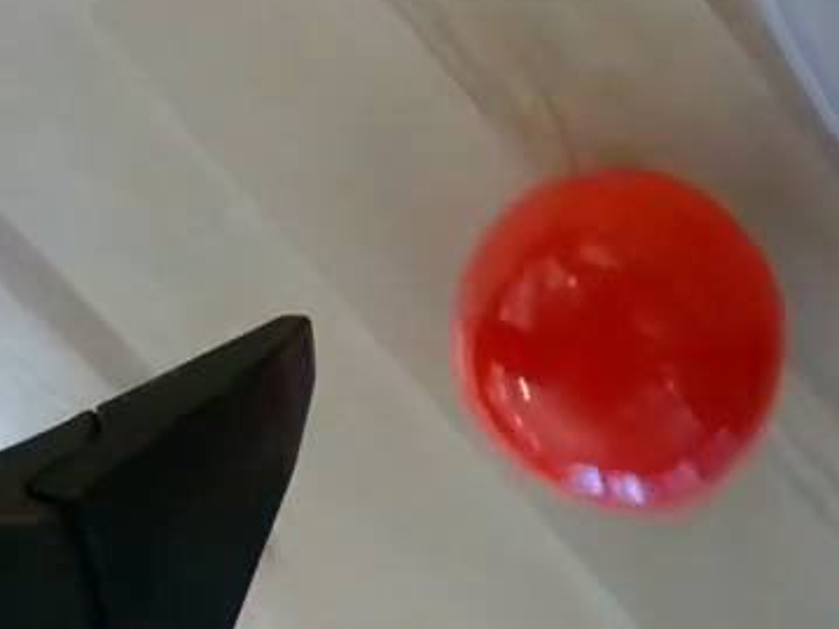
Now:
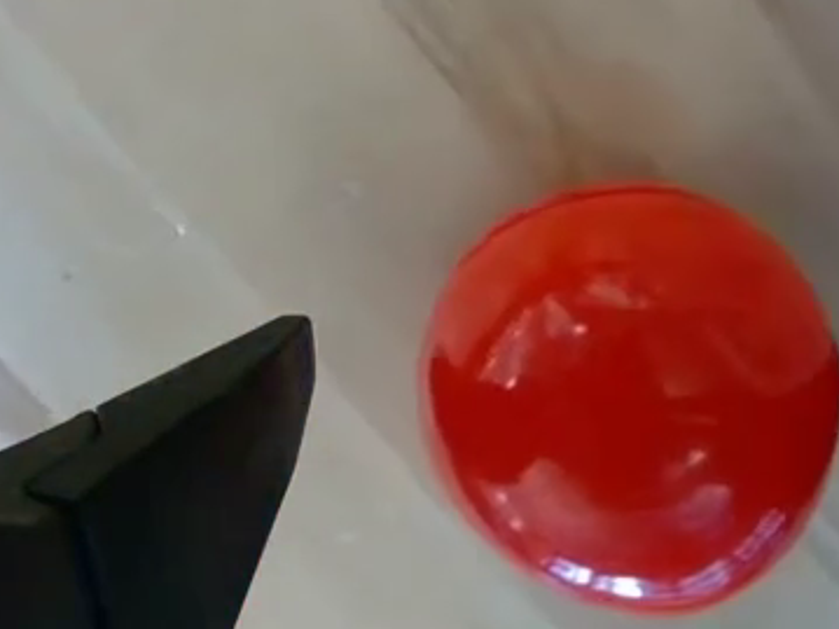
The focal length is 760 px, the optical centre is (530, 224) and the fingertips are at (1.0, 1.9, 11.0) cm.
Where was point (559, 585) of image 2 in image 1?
[562, 490]
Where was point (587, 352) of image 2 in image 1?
[581, 300]
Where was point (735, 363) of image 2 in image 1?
[696, 308]
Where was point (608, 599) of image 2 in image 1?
[601, 500]
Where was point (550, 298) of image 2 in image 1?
[550, 260]
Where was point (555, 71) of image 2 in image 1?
[553, 80]
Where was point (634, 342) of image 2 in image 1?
[617, 293]
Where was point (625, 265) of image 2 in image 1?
[609, 234]
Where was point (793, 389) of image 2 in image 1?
[742, 327]
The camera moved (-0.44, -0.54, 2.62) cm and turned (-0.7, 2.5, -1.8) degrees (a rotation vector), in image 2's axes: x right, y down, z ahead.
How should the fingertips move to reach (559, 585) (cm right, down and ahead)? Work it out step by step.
Same point in image 1: (562, 490)
Lens distortion: small
Without the rotation = (562, 490) rotated by (0.7, -2.5, 1.8) degrees = (521, 480)
Parallax in y = 480 − 585 = -105 px
Pixels from centre = 480 − 224 = 256 px
Depth = (focal length × move down − pixels from centre × move ahead) ÷ parallax = (760 × (-0.54) − 256 × 2.62) ÷ (-105) = (-410.4 − 670.72) ÷ (-105) = -1081.12 ÷ (-105) = 10.3 cm
Right of the camera = (x − centre x) × depth ÷ focal length = (559 − 530) × 10.3 ÷ 760 = 0.4 cm
Down from the camera = (y − centre y) × depth ÷ focal length = (585 − 224) × 10.3 ÷ 760 = 4.9 cm
Offset = (right, down, depth) − fingertips = (0.4, 4.9, 10.3) − (1.0, 1.9, 11.0) = (-0.6, 3.0, -0.7) cm
Between the fingers? no
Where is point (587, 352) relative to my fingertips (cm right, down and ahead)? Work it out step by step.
Same point in image 1: (581, 300)
Lens distortion: small
Without the rotation = (581, 300) rotated by (0.7, -2.5, 1.8) degrees = (545, 292)
Parallax in y = 292 − 352 = -60 px
Pixels from centre = 292 − 224 = 68 px
Depth = (focal length × move down − pixels from centre × move ahead) ÷ parallax = (760 × (-0.54) − 68 × 2.62) ÷ (-60) = (-410.4 − 178.16) ÷ (-60) = -588.56 ÷ (-60) = 9.8 cm
Right of the camera = (x − centre x) × depth ÷ focal length = (587 − 530) × 9.8 ÷ 760 = 0.7 cm
Down from the camera = (y − centre y) × depth ÷ focal length = (352 − 224) × 9.8 ÷ 760 = 1.7 cm
Offset = (right, down, depth) − fingertips = (0.7, 1.7, 9.8) − (1.0, 1.9, 11.0) = (-0.3, -0.2, -1.2) cm
Between the fingers? yes
